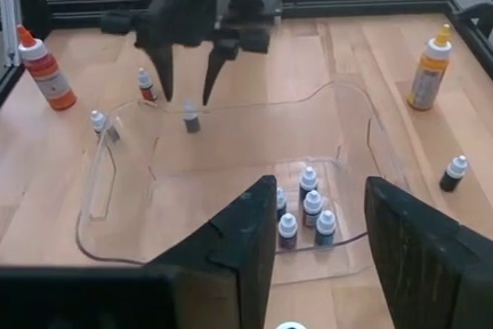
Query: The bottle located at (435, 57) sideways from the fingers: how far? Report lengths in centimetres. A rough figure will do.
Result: 17 cm right
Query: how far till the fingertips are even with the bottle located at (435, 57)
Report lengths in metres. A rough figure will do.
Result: 0.36 m
